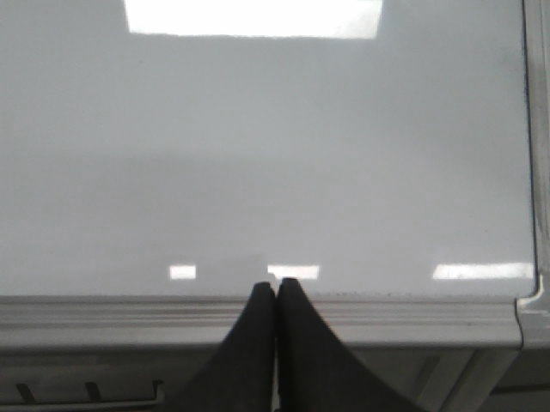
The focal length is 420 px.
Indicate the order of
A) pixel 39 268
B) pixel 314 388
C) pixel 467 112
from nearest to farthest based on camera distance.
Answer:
pixel 314 388
pixel 39 268
pixel 467 112

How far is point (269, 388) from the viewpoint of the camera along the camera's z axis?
0.219ft

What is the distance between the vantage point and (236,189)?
0.618 ft

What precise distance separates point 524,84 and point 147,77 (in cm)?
17.8

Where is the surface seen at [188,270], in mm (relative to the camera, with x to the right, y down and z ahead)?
(-39, 32, 183)

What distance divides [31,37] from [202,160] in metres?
0.088

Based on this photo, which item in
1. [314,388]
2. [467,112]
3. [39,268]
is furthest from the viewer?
[467,112]

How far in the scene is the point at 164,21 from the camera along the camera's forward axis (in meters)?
0.190

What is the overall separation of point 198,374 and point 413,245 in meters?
0.142

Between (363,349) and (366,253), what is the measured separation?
41 mm

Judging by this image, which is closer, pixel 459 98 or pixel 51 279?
pixel 51 279

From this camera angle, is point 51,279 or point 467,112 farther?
point 467,112

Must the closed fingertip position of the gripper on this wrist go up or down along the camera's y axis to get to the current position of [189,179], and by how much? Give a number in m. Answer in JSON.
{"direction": "up", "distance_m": 0.039}

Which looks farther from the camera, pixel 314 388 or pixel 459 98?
pixel 459 98

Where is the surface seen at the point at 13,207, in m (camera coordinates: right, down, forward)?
(-0.111, 0.004, 0.177)

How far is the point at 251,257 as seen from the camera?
18.6cm

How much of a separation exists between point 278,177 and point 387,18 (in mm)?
93

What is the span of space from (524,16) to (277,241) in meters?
0.164

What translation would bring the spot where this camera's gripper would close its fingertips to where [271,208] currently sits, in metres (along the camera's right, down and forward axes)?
(-0.004, -0.027, 0.072)

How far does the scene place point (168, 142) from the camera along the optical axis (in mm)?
186

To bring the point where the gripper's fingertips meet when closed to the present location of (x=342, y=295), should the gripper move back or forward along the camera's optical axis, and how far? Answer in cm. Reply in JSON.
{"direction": "forward", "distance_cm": 6.9}

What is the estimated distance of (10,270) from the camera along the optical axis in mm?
175

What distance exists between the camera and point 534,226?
0.198 meters

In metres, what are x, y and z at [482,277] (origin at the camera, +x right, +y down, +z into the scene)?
(0.093, 0.037, 0.193)

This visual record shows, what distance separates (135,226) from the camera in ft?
0.598

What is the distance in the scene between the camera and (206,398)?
63 mm

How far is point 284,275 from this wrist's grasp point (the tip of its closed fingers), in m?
0.069
